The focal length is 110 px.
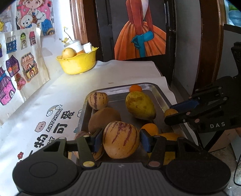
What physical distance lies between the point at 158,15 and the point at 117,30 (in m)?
0.467

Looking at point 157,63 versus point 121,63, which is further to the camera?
point 157,63

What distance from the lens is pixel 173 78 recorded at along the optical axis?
1.475m

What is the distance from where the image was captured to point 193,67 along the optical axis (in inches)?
37.93

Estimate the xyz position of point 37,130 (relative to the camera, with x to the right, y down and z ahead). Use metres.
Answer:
(-0.212, 0.064, 0.219)

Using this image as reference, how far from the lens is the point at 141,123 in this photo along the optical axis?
216 mm

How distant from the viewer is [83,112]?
24.1cm

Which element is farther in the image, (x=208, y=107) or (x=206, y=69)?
(x=206, y=69)

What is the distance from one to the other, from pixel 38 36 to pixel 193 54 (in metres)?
1.280

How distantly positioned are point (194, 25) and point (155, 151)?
1.268 m

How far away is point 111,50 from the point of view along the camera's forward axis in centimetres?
78.4

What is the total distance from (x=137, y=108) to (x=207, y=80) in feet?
2.610

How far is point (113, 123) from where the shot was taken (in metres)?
0.143

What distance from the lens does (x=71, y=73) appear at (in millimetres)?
457

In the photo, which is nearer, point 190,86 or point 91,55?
point 91,55

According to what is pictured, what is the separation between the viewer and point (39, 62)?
34.0 cm

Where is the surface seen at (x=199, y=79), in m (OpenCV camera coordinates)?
(0.665, -0.213, 0.761)
